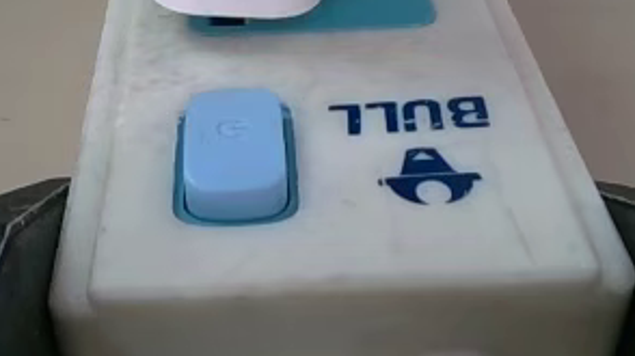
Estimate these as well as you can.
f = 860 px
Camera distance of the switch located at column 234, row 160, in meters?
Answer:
around 0.089 m
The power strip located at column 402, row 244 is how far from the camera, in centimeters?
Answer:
around 8.3 cm
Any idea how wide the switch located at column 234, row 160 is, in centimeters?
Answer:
around 1.1 cm
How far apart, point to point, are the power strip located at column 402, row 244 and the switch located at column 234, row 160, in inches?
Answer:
around 0.8 in
